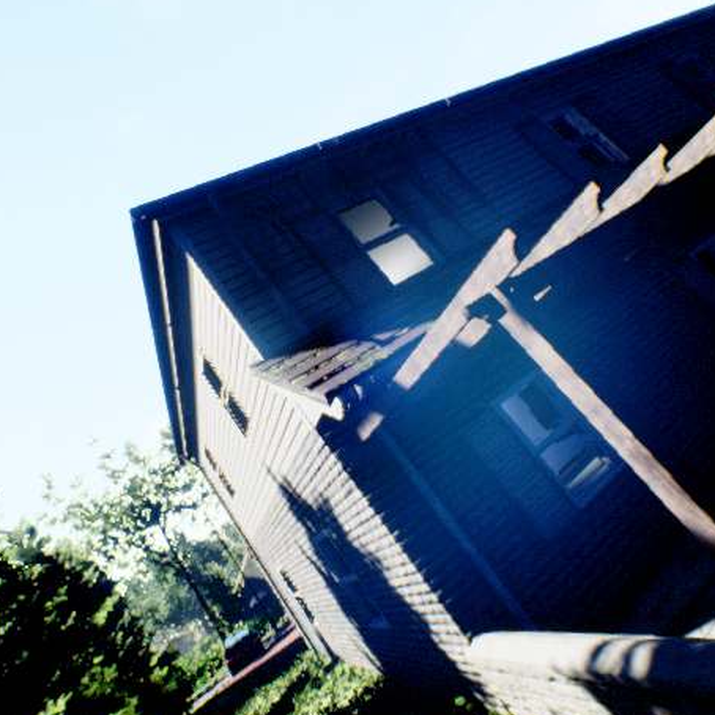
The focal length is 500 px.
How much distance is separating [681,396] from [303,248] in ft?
18.4

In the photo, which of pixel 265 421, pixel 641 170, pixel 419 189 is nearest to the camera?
pixel 641 170

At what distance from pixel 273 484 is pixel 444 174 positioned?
589 centimetres

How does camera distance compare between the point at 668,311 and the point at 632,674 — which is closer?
the point at 632,674

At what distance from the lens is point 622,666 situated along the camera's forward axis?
3.27m

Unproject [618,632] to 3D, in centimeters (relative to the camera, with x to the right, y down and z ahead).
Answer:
(263, 279, 533)

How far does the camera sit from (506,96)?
9581 millimetres

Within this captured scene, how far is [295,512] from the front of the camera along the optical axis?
8249 millimetres

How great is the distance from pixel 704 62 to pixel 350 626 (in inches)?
574

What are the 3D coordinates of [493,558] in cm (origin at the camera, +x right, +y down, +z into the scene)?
(145, 217, 557)

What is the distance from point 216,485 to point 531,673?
11354mm

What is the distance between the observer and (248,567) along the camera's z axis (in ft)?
195

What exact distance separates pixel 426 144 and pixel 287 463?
568 centimetres

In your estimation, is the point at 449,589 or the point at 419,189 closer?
the point at 449,589

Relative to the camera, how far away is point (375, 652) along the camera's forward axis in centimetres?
836

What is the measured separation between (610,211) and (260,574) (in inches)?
2412

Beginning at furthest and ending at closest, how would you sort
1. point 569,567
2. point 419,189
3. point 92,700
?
point 92,700
point 419,189
point 569,567

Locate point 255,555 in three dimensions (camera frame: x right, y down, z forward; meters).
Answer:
(-2.83, 5.45, 13.71)

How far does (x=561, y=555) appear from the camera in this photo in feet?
19.0

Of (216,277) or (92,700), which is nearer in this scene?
(216,277)

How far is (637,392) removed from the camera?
717 cm

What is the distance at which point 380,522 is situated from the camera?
215 inches

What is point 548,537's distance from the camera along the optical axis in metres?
5.82
